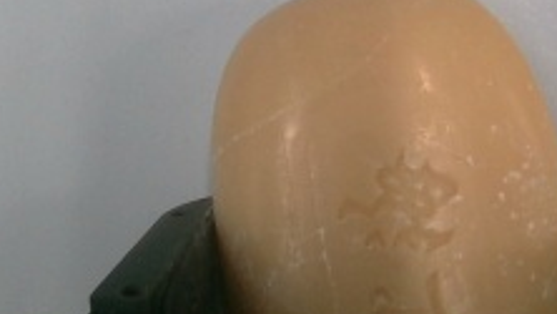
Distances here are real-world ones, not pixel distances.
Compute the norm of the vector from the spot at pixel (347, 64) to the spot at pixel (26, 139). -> ~7cm
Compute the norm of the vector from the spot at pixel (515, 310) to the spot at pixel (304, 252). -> ~3cm
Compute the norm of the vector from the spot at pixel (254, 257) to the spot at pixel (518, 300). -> ~4cm
